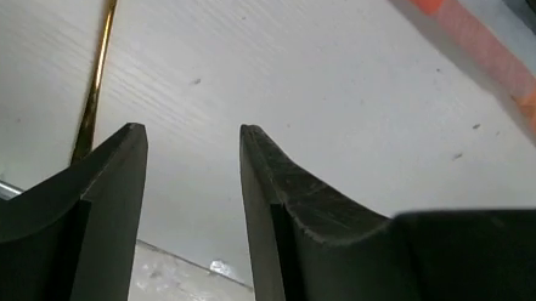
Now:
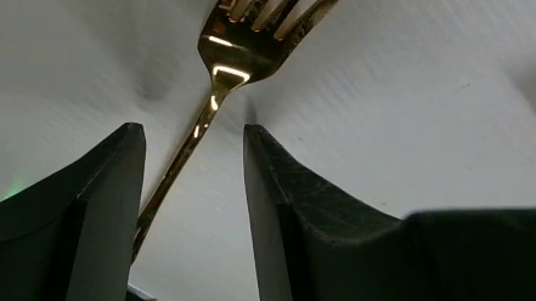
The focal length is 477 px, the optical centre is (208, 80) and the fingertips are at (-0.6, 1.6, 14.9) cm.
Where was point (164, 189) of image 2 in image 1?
[100, 63]
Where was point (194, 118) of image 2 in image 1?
out of view
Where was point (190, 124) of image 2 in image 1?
out of view
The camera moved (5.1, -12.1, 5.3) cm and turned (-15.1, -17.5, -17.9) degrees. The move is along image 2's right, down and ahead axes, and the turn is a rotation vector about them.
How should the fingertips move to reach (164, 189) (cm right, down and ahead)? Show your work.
Same point in image 1: (100, 63)
Lens distortion: small
With the camera's turn undone = (100, 63) rotated by (15.1, 17.5, 17.9) degrees = (275, -75)
Shift in y = -75 - 189 = -264 px
Pixels from centre = -75 - 80 = -155 px
Depth = (focal length * move down - pixels from centre * move ahead) / shift = (477 * (-12.1) - (-155) * 5.3) / (-264) = (-5771.7 - (-821.5)) / (-264) = -4950.2 / (-264) = 18.8 cm
Right of the camera = (x - centre x) * depth / focal length = (164 - 208) * 18.8 / 477 = -1.7 cm
Down from the camera = (y - centre y) * depth / focal length = (189 - 80) * 18.8 / 477 = 4.3 cm
Offset = (right, down, depth) - fingertips = (-1.7, 4.3, 18.8) - (-0.6, 1.6, 14.9) = (-1.1, 2.7, 3.9) cm
Between the fingers? no
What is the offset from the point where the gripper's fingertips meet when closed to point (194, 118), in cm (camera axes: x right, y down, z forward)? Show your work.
Same point in image 1: out of view, so can't triangulate
Depth ≈ 15.5 cm
Right of the camera = (x - centre x) * depth / focal length = (194 - 208) * 15.5 / 477 = -0.5 cm
Down from the camera = (y - centre y) * depth / focal length = (118 - 80) * 15.5 / 477 = 1.2 cm
Offset = (right, down, depth) - fingertips = (-0.5, 1.2, 15.5) - (-0.6, 1.6, 14.9) = (0.1, -0.4, 0.6) cm
Between the fingers? maybe
